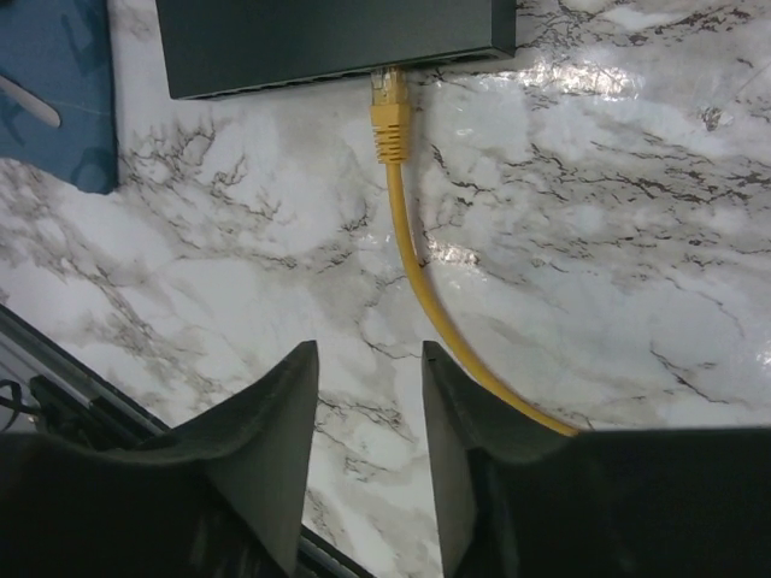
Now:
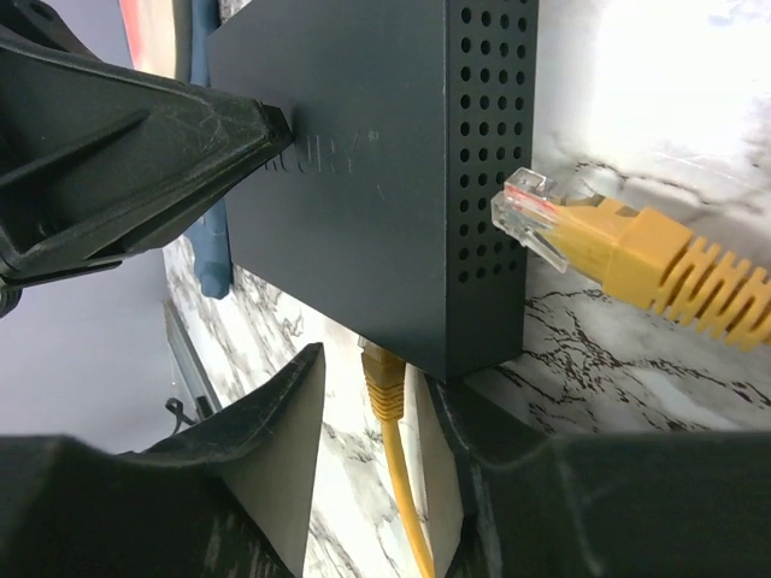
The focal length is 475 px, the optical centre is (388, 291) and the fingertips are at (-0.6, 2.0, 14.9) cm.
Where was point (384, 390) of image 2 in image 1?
[400, 127]
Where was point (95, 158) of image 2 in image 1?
out of view
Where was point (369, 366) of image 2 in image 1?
[380, 111]
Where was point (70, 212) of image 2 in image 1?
out of view
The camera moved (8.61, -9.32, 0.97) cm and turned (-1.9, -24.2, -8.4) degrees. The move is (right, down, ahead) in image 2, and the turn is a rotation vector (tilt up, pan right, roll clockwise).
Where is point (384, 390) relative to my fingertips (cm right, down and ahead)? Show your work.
Same point in image 1: (400, 127)
Lens distortion: small
Without the rotation = (400, 127) rotated by (1.9, 24.2, 8.4) degrees = (647, 108)
Parallax in y = 108 - 390 = -282 px
Pixels from centre = 108 - 291 = -183 px
Depth = (focal length * move down - pixels from centre * move ahead) / parallax = (475 * (-9.32) - (-183) * 0.97) / (-282) = (-4427 - (-177.51)) / (-282) = -4249.49 / (-282) = 15.1 cm
Right of the camera = (x - centre x) * depth / focal length = (384 - 388) * 15.1 / 475 = -0.1 cm
Down from the camera = (y - centre y) * depth / focal length = (390 - 291) * 15.1 / 475 = 3.1 cm
Offset = (right, down, depth) - fingertips = (-0.1, 3.1, 15.1) - (-0.6, 2.0, 14.9) = (0.5, 1.1, 0.2) cm
Would the fingertips close on that exact spot? yes
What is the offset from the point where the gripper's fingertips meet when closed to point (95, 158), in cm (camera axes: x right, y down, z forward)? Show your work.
Same point in image 1: out of view, so can't triangulate
Depth ≈ 13.7 cm
Right of the camera ≈ -8.6 cm
Down from the camera ≈ -3.9 cm
Offset = (right, down, depth) - fingertips = (-8.6, -3.9, 13.7) - (-0.6, 2.0, 14.9) = (-8.0, -5.9, -1.2) cm
Would the fingertips close on that exact spot? no
